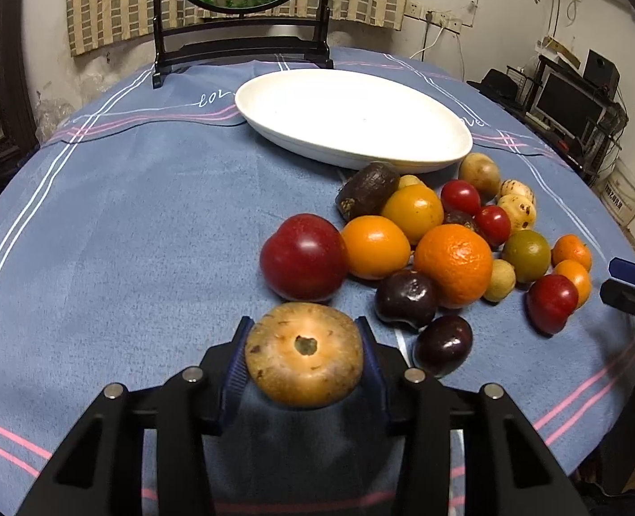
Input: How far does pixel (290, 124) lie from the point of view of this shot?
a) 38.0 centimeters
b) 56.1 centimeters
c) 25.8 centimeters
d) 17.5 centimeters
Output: c)
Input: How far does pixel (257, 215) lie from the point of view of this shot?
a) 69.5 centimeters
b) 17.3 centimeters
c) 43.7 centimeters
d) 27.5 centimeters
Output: b)
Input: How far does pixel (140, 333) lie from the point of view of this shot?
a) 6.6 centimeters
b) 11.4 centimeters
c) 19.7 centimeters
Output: b)
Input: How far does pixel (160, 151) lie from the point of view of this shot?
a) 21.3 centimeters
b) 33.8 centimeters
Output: a)
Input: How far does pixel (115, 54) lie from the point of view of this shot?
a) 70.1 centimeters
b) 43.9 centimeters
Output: a)
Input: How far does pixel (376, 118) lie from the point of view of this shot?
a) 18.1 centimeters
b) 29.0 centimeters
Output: b)
